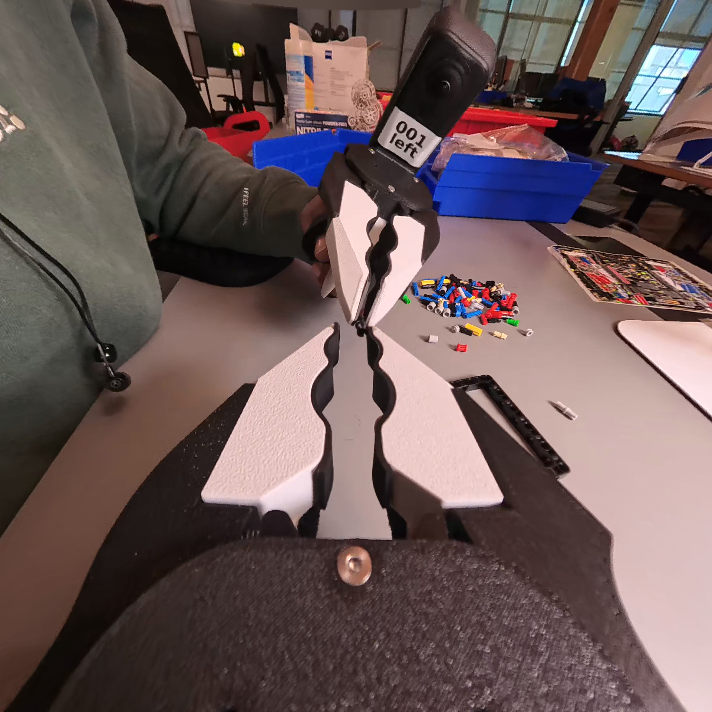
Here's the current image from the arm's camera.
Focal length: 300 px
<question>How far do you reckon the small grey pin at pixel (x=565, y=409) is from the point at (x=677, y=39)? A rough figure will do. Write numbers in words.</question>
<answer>Two hundred sixty-six inches.</answer>
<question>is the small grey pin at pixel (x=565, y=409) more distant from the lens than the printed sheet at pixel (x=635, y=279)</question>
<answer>No.</answer>
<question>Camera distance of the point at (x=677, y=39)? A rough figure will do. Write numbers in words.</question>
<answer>One hundred fifty-one inches.</answer>
